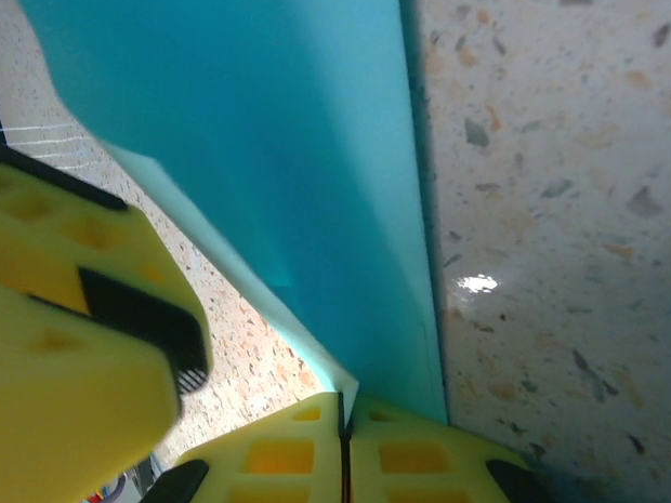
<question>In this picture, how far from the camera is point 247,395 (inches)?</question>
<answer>about 5.5in</answer>
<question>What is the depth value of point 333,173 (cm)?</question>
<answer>about 7.0cm</answer>
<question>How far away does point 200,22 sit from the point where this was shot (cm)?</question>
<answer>about 7.0cm</answer>
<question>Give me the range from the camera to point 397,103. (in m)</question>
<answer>about 0.061m</answer>
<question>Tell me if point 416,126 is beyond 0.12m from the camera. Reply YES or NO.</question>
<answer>NO</answer>
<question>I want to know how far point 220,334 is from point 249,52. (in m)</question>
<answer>about 0.099m</answer>
